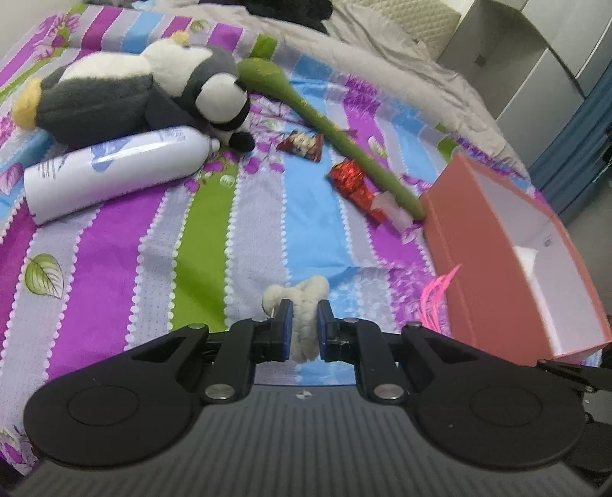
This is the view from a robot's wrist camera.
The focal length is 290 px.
Depth of the green plush stem at (325, 126) from the viewer, in millimetres? Number only.
Answer: 443
Of the striped bedspread at (100, 268) and the white fluffy toy at (302, 306), which is a longer way from the camera?
Answer: striped bedspread
Tell me the distance from the viewpoint to the white bottle at (115, 172). Use millimetres. Number only.
Answer: 230
Compare the depth of the red wrappers at (356, 187) and the point at (129, 104). Which is farther?
Answer: red wrappers at (356, 187)
When you look at this picture and think about how far things are from the camera, which would you say is nearer, the point at (368, 233) or the penguin plush at (126, 92)?
Answer: penguin plush at (126, 92)
Would the point at (223, 41) be farther from the viewpoint than the point at (170, 364)? True or false?
Answer: True
How much farther off is the point at (297, 80) than the point at (152, 172), in millimetres? Number only.
Answer: 266
How far from the camera would you say the point at (174, 62) is, in millimetres? Number only.
Answer: 284
